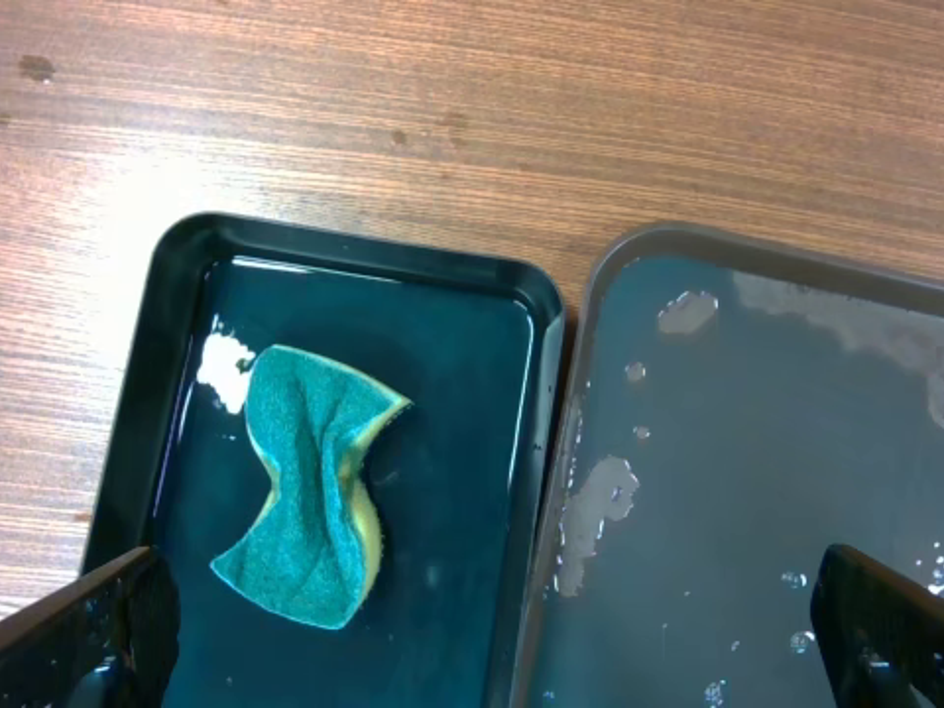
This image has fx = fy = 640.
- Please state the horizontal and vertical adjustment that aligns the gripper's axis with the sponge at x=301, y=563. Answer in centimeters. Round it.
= 8 to the left, 13 down
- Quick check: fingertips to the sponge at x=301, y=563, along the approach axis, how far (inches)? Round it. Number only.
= 5
